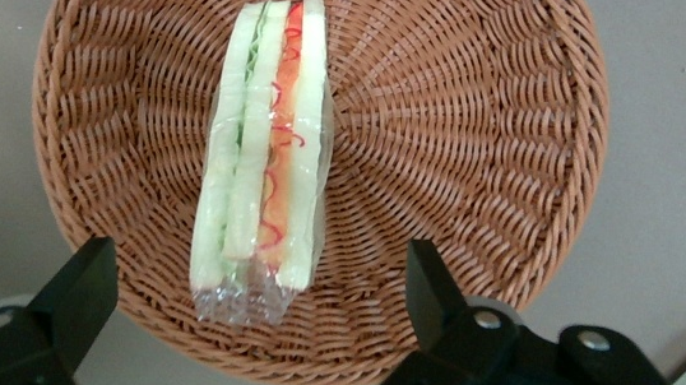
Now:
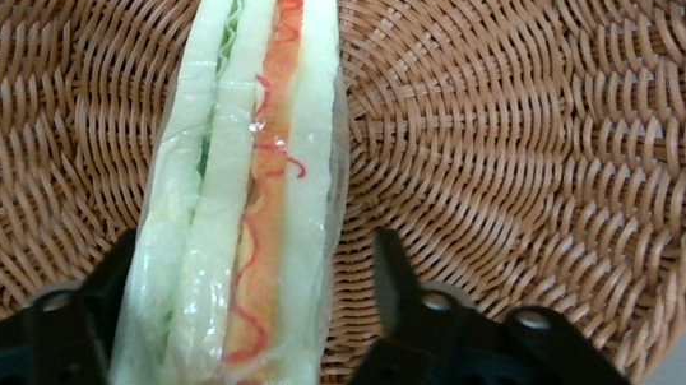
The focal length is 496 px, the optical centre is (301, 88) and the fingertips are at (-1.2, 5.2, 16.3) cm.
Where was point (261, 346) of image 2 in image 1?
[279, 241]
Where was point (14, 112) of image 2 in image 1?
[98, 111]
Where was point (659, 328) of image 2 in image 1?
[549, 250]
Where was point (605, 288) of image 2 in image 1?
[518, 229]
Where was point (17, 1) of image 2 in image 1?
[103, 33]
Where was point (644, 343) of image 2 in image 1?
[540, 261]
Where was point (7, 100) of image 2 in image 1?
[94, 102]
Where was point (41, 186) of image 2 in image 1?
[116, 164]
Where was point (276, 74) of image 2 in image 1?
[284, 81]
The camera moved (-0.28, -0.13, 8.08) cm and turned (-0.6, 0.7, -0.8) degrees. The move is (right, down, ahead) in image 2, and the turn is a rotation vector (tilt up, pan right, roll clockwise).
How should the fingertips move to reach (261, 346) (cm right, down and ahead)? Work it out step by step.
In image 1: (279, 241)
Lens distortion: small
Corrected for the turn = (279, 241) rotated by (0.6, -0.7, 0.8) degrees = (271, 235)
Shift in y = 235 - 346 = -111 px
Pixels from centre = 235 - 88 = 147 px
Depth = (focal length · move down - pixels from centre · move ahead) / shift = (496 · (-0.13) - 147 · 8.08) / (-111) = (-64.48 - 1187.76) / (-111) = -1252.24 / (-111) = 11.3 cm
Right of the camera = (x - centre x) · depth / focal length = (261 - 301) · 11.3 / 496 = -0.9 cm
Down from the camera = (y - centre y) · depth / focal length = (346 - 88) · 11.3 / 496 = 5.9 cm
From the fingertips = (right, down, depth) - fingertips = (-0.9, 5.9, 11.3) - (-1.2, 5.2, 16.3) = (0.3, 0.7, -5.0) cm
Between the fingers? no
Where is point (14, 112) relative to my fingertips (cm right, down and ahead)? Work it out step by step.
In image 1: (98, 111)
Lens distortion: small
Corrected for the turn = (98, 111) rotated by (0.6, -0.7, 0.8) degrees = (91, 103)
Shift in x = 91 - 14 = 77 px
Pixels from centre = 91 - 301 = -210 px
Depth = (focal length · move right - pixels from centre · move ahead) / shift = (496 · (-0.28) - (-210) · 8.08) / 77 = (-138.88 - (-1696.8)) / 77 = 1557.92 / 77 = 20.2 cm
Right of the camera ≈ -11.8 cm
Down from the camera ≈ 1.0 cm
From the fingertips = (right, down, depth) - fingertips = (-11.8, 1.0, 20.2) - (-1.2, 5.2, 16.3) = (-10.6, -4.2, 3.9) cm
Between the fingers? no
